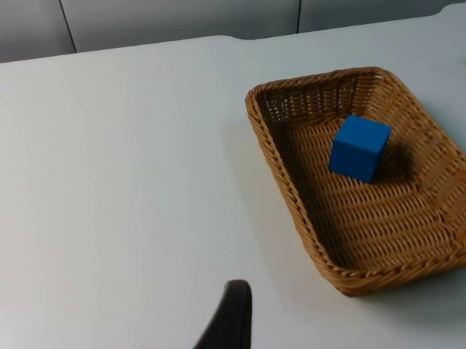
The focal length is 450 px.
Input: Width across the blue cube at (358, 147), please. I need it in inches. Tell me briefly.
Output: About 2.2 inches.
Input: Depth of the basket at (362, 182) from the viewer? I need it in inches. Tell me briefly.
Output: 20.8 inches, roughly.
